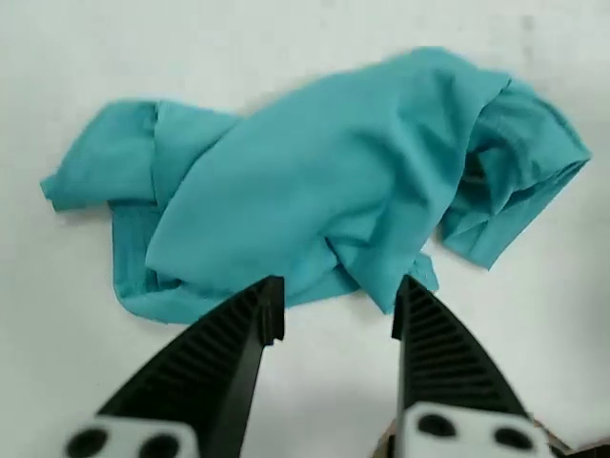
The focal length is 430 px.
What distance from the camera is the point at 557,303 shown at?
9.98 inches

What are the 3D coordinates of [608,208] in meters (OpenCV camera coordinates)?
(0.170, -0.011, 0.242)

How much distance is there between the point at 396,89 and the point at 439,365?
173 mm

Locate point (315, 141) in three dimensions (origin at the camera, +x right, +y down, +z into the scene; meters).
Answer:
(0.006, -0.047, 0.231)

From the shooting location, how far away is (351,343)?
0.277 metres

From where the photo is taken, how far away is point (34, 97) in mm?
278

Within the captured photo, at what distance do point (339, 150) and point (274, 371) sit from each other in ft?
0.497

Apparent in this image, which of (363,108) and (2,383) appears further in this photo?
(2,383)

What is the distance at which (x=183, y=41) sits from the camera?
0.261 m

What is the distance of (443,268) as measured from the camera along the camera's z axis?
0.853 ft

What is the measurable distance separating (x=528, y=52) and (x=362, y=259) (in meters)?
0.146

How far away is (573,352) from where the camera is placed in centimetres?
25.7

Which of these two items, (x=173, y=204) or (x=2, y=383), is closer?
(x=173, y=204)

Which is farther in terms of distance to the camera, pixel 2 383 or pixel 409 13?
pixel 2 383

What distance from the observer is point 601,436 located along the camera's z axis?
264mm

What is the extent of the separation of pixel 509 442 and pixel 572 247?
0.212 m

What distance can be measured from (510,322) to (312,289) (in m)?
0.121

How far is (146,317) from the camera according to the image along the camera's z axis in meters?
0.275

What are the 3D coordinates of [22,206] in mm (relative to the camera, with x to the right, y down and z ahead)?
(-189, -15, 289)

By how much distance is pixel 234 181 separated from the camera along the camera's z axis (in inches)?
9.12
